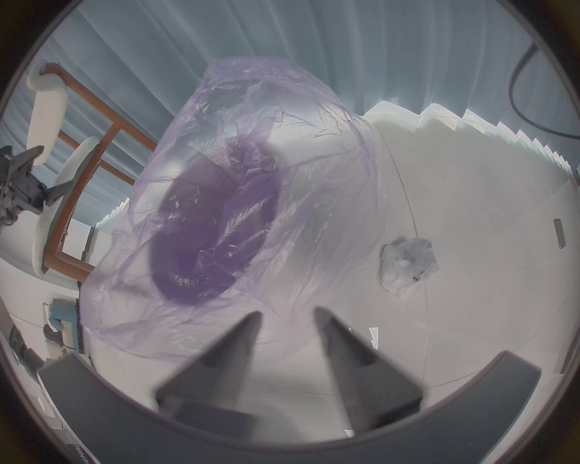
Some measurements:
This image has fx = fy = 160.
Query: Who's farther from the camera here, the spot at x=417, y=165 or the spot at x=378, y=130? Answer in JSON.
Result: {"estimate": "spot at x=378, y=130"}
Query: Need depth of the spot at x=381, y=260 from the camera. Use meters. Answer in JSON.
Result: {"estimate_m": 0.296}
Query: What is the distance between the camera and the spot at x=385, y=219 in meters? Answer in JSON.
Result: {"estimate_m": 0.320}
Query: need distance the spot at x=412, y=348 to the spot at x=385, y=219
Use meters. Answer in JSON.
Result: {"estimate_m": 0.281}
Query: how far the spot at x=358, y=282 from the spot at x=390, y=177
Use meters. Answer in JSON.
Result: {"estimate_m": 0.280}
